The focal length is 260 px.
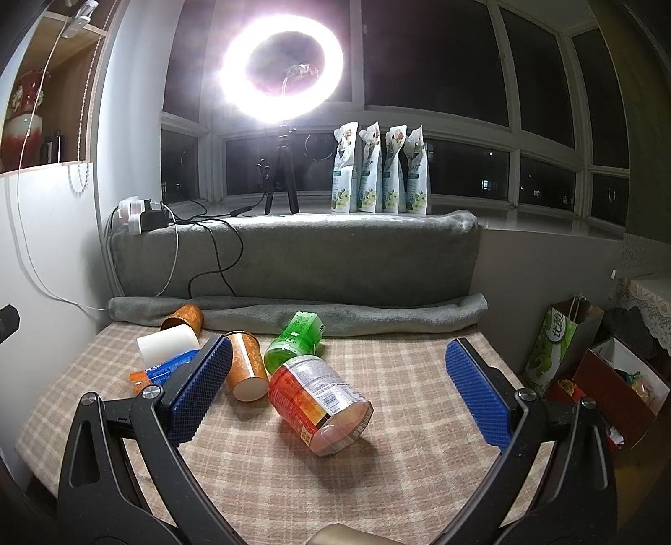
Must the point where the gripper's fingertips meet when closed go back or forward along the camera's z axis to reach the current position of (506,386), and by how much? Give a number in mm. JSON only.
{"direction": "back", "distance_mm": 61}

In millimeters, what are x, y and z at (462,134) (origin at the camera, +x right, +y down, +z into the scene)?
(636, -664, 1080)

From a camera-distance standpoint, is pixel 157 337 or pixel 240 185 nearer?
pixel 157 337

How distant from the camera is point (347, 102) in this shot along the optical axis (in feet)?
3.387

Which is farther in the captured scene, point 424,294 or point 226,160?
point 226,160

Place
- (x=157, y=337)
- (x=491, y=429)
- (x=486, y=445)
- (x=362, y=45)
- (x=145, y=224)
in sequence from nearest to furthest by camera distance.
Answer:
(x=491, y=429) → (x=486, y=445) → (x=157, y=337) → (x=145, y=224) → (x=362, y=45)

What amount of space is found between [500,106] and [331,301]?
4.744 ft

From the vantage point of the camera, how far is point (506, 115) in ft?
3.430

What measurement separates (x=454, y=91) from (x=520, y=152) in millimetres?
509

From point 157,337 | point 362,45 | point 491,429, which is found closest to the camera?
point 491,429

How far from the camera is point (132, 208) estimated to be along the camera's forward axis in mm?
430

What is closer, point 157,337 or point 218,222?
point 157,337

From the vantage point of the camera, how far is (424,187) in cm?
58.5

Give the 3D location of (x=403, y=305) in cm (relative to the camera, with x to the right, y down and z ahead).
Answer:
(13.2, 7.9, 49.9)

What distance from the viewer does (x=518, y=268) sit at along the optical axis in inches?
18.87

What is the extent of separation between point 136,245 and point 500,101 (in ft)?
5.700

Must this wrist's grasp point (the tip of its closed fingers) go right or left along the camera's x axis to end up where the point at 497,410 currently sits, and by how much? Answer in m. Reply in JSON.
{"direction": "right", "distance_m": 0.052}

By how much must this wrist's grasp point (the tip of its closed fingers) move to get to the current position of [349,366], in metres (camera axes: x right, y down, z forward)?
(0.018, 0.119, 0.250)

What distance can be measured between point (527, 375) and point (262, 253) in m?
0.779

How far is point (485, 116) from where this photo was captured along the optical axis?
3.473ft

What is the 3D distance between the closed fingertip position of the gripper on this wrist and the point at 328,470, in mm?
193

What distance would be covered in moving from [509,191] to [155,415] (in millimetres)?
1607

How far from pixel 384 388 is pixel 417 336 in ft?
0.473

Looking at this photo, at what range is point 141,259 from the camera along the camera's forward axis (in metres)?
0.463

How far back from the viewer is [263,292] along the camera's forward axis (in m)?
0.485

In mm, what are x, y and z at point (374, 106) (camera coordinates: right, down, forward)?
(178, -761, 1058)

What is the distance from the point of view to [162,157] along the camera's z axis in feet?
2.545
